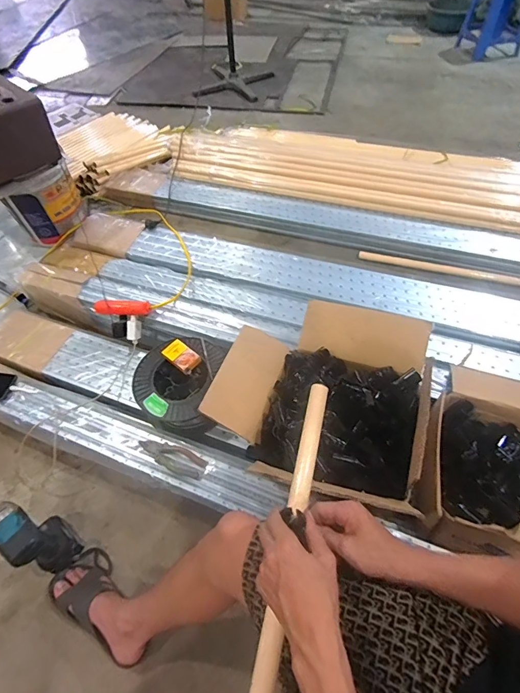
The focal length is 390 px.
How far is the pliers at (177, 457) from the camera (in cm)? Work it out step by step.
Opposite edges: (138, 442), (205, 472)
True size parallel to the image plane ≈ 16.9 cm
Size in pixels = √((205 - 138)² + (472 - 442)²) = 73 px
Depth = focal length × true size / size in pixels = 390 × 16.9 / 73 = 90.3 cm
